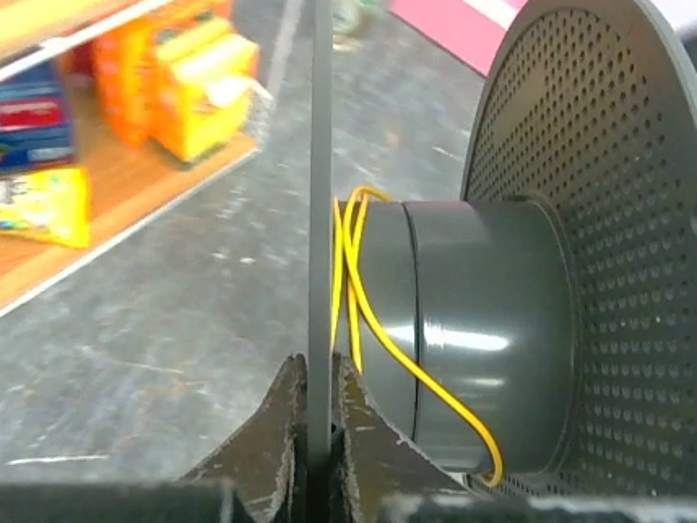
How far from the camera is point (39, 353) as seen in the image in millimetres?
500

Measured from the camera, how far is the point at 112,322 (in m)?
0.529

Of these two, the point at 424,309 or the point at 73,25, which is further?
the point at 73,25

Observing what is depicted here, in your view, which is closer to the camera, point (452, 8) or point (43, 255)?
point (43, 255)

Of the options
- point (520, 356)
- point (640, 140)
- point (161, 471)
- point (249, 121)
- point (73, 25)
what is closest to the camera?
point (640, 140)

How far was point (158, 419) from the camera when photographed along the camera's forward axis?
503 mm

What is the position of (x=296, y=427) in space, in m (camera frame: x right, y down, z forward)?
(-0.008, 0.026, 0.098)

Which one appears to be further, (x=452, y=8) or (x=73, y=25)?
(x=452, y=8)

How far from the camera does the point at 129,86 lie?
53.0 centimetres

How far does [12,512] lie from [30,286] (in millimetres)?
540

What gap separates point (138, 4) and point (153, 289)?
252 millimetres

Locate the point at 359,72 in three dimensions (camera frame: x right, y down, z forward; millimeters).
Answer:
(13, -217, 745)

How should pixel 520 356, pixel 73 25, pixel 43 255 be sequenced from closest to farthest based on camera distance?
pixel 520 356, pixel 73 25, pixel 43 255

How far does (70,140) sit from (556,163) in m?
0.482

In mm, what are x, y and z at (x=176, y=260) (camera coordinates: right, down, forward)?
(-155, 0, 571)

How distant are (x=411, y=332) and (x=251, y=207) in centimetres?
48.3

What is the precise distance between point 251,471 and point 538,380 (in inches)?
3.71

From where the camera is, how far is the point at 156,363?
52.4cm

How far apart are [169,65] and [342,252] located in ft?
1.333

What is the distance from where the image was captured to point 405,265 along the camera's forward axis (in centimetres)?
16.1

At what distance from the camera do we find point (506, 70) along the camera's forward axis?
0.196 metres

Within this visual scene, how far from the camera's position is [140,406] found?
0.504 metres

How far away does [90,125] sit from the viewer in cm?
58.9
